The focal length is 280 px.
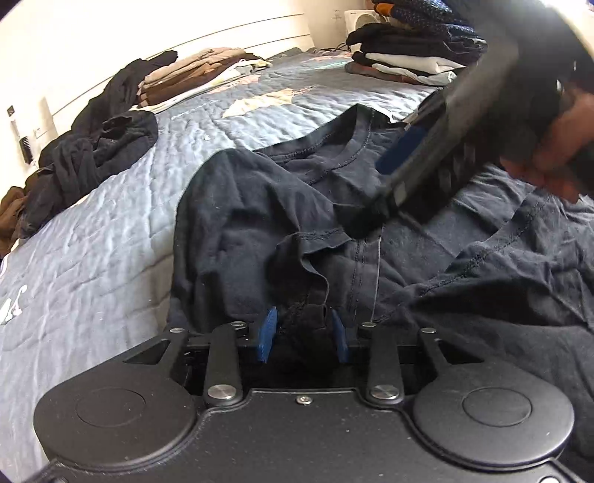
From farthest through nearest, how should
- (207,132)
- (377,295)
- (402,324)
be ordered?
1. (207,132)
2. (377,295)
3. (402,324)

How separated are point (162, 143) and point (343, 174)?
0.54 m

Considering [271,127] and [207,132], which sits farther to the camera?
[207,132]

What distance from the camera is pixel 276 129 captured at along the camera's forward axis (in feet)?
1.59

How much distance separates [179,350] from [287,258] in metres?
0.13

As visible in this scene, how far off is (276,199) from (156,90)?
1.20 metres

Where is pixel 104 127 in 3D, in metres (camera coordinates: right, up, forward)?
(-0.500, 0.296, 0.518)

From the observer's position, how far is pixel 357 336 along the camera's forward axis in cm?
10.1

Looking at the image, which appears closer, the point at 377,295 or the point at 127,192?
the point at 377,295

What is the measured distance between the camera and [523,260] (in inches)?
6.04

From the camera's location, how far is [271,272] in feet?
0.67

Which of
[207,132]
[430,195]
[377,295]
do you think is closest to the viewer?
[430,195]

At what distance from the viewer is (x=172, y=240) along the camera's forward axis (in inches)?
11.75

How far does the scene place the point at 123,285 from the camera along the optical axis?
256mm

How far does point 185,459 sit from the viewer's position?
0.04m

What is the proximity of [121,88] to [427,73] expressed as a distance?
4.069 ft

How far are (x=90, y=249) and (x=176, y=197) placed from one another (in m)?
0.16

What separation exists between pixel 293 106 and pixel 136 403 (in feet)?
2.12

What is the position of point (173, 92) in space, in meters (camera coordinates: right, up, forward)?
(-0.598, 0.703, 1.040)

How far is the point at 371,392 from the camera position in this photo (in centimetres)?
6.3

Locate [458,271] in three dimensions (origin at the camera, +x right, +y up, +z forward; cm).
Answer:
(10.6, -1.8, 17.0)

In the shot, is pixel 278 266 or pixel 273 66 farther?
pixel 273 66

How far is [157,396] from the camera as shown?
2.23 inches
